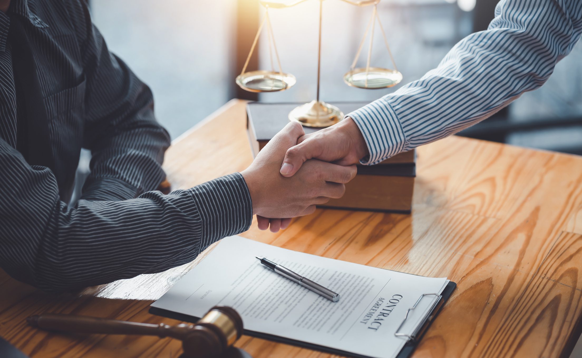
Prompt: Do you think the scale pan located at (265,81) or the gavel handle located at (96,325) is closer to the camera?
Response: the gavel handle

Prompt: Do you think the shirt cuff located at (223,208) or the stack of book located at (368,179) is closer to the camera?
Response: the shirt cuff

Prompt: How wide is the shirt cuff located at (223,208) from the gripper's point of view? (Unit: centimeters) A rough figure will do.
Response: about 12 cm

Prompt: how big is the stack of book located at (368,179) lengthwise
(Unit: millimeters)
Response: about 310 mm

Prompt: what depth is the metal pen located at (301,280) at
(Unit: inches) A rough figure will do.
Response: about 41 in

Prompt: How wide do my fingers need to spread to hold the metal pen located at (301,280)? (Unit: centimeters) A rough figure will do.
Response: about 1 cm

